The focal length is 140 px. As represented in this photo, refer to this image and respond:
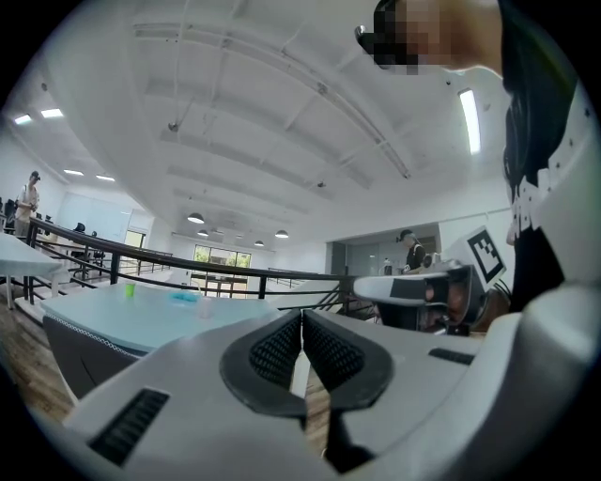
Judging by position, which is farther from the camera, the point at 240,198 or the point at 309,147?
the point at 240,198

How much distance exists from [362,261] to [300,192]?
405.0 centimetres

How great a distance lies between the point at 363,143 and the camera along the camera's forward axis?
8.771 feet

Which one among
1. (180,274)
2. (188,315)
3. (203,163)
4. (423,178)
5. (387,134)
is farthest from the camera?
(180,274)

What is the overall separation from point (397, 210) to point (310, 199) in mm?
3299

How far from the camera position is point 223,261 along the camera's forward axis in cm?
681.7

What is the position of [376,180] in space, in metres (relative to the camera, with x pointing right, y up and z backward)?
(2.369, 1.836, -3.908)

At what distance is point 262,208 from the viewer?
21.294 feet

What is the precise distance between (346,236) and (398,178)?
246.7cm

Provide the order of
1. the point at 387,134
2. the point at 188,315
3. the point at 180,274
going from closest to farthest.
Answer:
the point at 188,315
the point at 387,134
the point at 180,274

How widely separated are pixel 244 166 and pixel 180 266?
389.4cm

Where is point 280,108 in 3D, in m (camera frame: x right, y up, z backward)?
(-0.363, 2.504, -2.118)

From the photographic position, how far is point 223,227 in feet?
22.94

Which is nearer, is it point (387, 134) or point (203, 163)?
point (387, 134)

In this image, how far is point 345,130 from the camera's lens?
244.0 cm

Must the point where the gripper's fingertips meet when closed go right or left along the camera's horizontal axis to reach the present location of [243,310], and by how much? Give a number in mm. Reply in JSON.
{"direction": "left", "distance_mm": 404}

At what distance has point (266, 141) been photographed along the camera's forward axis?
3039 mm

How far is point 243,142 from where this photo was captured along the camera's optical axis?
3075 millimetres

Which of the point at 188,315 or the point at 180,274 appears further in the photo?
the point at 180,274

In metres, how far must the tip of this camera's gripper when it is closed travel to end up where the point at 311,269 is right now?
6.25

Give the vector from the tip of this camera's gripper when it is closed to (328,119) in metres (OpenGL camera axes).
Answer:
(0.553, 2.405, -2.150)

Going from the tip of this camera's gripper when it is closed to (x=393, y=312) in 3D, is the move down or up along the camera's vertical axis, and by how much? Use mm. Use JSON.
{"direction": "down", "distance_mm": 33}

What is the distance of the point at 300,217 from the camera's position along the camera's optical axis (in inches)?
286.54

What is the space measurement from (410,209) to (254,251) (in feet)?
22.05

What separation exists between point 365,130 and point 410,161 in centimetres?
148.8

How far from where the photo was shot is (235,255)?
23.061 ft

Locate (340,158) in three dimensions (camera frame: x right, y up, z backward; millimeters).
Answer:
(1048, 2099, -3279)
